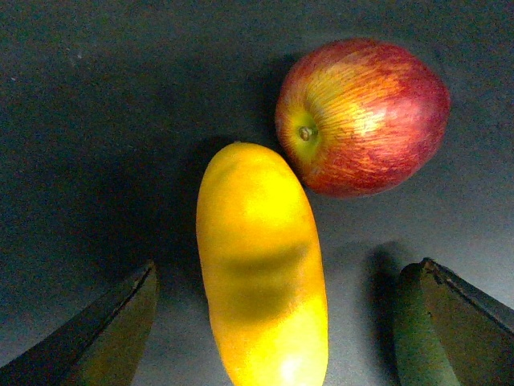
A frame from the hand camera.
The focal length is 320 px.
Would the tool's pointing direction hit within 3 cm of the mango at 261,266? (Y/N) Y
